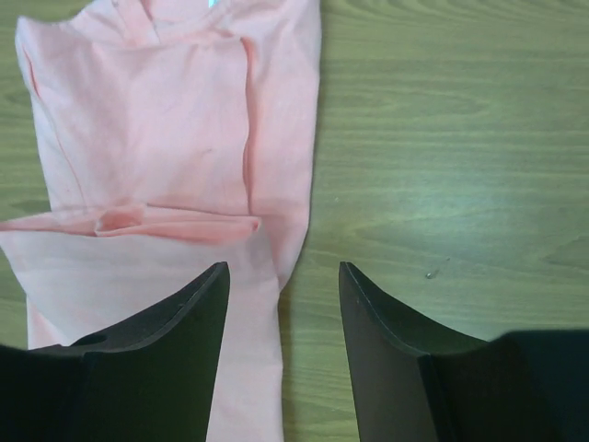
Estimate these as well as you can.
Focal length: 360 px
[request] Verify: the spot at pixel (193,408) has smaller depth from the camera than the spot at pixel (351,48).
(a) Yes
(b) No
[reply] a
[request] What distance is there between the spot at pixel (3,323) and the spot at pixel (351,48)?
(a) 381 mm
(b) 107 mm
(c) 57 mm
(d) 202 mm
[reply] a
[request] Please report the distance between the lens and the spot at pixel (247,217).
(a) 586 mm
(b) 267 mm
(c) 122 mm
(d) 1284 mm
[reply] b
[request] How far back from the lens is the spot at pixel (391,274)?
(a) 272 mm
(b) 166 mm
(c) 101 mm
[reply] a
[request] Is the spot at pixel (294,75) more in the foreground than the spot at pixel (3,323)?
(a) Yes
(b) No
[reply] a
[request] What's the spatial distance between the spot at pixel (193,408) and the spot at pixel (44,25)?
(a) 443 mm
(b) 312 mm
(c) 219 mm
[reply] b
